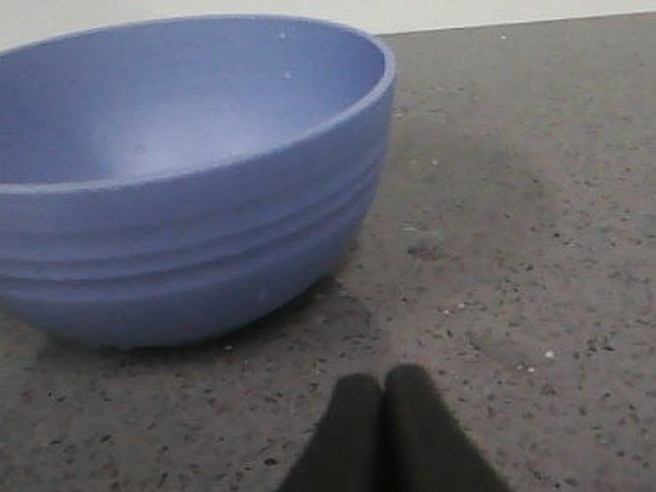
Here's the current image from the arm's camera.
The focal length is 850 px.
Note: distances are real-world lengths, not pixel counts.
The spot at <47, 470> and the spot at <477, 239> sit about 155 mm from each other.
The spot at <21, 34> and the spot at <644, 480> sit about 505 mm from each other.
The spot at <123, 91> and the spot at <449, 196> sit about 130 mm from each other.
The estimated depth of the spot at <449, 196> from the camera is 333 mm.
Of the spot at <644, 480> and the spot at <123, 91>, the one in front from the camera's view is the spot at <644, 480>.
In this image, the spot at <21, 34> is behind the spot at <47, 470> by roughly 350 mm.
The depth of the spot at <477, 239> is 300 mm.
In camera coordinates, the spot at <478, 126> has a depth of 394 mm.
